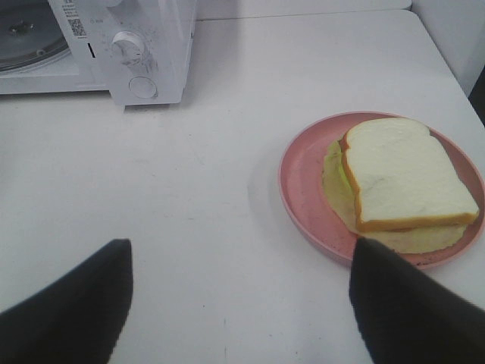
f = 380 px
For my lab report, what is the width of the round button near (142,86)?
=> 0.036 meters
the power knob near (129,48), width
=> 0.038 meters
